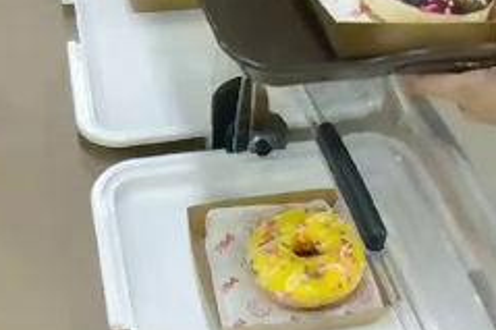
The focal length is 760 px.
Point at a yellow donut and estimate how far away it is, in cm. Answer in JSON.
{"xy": [304, 254], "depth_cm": 59.7}
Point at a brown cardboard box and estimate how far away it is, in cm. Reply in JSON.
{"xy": [322, 320], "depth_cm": 56.2}
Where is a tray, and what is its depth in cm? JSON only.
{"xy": [258, 9], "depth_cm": 49.3}
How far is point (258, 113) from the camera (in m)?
0.66
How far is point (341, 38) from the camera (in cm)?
43.8
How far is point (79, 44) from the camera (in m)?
0.82
